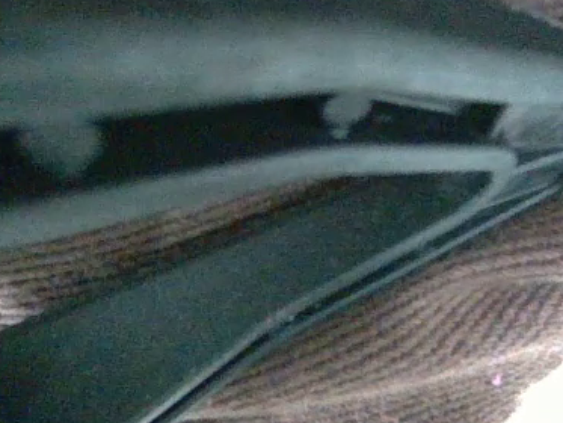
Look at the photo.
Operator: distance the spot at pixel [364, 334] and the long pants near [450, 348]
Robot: 11 mm
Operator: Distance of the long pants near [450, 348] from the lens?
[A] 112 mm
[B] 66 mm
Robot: [B]
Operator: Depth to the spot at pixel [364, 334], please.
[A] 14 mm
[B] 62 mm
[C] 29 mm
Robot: [B]
